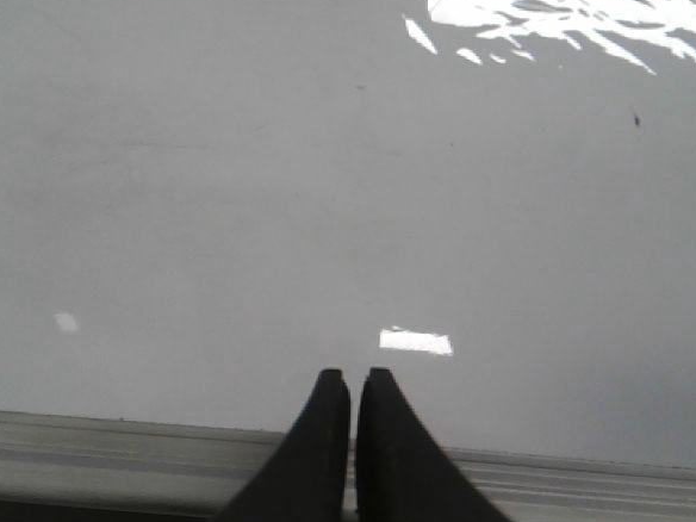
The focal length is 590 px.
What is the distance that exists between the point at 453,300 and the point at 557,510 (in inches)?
2.41

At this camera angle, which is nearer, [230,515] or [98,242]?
[230,515]

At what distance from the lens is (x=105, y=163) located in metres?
0.162

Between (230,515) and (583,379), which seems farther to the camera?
(583,379)

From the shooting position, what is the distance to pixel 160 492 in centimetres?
14.9

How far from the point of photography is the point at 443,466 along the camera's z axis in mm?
80

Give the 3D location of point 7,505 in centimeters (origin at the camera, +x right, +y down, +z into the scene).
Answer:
(-8.4, 6.0, 14.9)

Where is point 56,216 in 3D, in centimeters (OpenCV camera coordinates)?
(-7.9, -1.2, 16.1)

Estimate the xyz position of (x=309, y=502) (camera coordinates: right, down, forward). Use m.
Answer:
(-0.005, 0.029, 0.071)

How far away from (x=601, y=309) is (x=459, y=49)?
0.272 feet

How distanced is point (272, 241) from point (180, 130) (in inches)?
1.57

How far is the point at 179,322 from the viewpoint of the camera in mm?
161

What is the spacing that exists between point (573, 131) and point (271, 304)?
9.8 cm

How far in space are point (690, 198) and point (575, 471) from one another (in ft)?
0.269

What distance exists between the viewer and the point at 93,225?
6.36 inches

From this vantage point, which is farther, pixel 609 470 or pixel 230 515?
pixel 609 470

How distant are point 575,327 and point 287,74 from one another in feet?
0.348

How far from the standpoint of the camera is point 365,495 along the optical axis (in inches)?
3.80

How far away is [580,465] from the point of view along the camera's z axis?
0.161 m

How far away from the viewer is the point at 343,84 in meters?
0.164

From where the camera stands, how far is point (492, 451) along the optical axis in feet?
0.529
